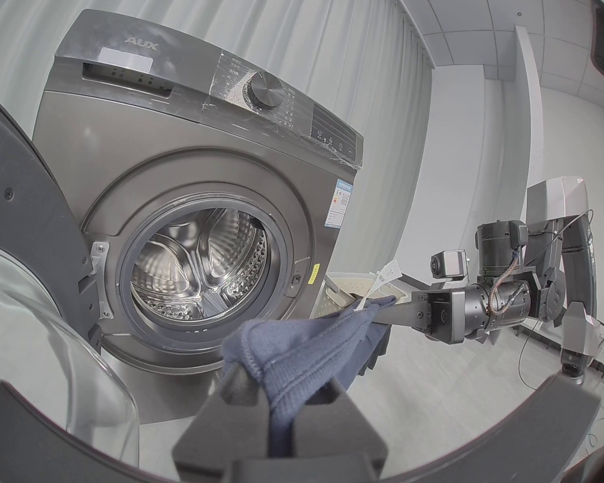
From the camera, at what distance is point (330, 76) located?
0.972m

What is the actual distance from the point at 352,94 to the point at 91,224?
148.3cm

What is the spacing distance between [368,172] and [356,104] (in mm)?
523

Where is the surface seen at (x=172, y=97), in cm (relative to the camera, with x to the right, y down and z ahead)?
(-16.0, -18.1, 18.3)

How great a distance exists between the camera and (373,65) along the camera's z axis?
3.799ft

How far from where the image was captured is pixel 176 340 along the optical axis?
326 millimetres

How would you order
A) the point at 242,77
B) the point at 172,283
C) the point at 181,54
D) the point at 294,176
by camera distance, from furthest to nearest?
the point at 172,283 > the point at 294,176 > the point at 242,77 > the point at 181,54

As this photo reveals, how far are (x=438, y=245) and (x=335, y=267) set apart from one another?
4.466 ft

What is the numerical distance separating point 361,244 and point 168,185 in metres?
1.762

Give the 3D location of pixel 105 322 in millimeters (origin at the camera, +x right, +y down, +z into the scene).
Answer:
(-311, 144, 226)

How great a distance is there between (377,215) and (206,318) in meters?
1.733

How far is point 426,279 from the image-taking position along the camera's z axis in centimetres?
219.6

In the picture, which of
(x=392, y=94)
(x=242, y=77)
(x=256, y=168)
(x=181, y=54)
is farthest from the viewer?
(x=392, y=94)

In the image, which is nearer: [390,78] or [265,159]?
[265,159]

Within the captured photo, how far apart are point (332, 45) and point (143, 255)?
1460 millimetres

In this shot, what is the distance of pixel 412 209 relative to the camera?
2296 mm

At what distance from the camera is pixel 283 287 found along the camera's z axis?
0.450 metres

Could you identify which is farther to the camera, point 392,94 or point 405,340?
point 392,94

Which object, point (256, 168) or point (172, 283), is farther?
point (172, 283)

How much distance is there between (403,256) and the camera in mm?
2370

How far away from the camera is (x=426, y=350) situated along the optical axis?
1.105 metres

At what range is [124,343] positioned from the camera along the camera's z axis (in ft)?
0.841

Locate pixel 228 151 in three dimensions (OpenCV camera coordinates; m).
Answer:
(-0.109, -0.135, 0.268)
